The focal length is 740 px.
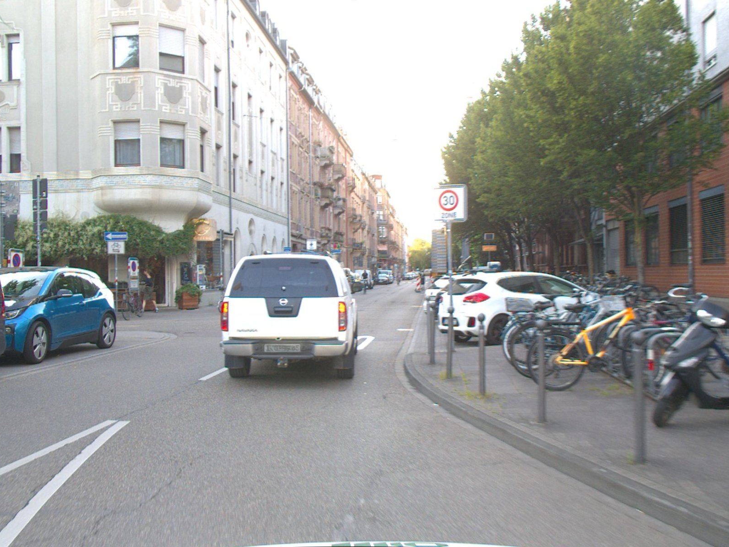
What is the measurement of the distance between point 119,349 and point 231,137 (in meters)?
24.7

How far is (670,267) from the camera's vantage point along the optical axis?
3061cm

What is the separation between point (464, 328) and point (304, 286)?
5.04m

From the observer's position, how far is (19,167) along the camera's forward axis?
30.4 metres

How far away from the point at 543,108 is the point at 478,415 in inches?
730

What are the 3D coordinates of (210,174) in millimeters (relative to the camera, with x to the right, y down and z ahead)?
(-6672, -4069, 31704)

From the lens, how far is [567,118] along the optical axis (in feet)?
70.9

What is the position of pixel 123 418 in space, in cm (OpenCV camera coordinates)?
(-257, 147, 781)

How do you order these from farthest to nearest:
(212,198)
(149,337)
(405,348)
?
(212,198)
(149,337)
(405,348)

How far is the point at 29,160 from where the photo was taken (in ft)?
97.8

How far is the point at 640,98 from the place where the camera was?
832 inches

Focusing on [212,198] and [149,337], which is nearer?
[149,337]

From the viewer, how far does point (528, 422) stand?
7.05 metres

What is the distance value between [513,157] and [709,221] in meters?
7.61

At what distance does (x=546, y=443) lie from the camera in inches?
257

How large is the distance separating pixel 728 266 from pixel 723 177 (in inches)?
114

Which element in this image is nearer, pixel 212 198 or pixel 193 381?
pixel 193 381

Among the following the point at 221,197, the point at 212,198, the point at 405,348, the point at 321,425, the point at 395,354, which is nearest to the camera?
the point at 321,425

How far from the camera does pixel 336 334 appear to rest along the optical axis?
969 centimetres

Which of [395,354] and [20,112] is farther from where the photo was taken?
[20,112]

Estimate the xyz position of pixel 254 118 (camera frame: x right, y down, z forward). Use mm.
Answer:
(-6459, -8597, 42770)

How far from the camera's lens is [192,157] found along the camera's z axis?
29813 millimetres

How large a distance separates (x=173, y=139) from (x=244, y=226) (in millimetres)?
11168
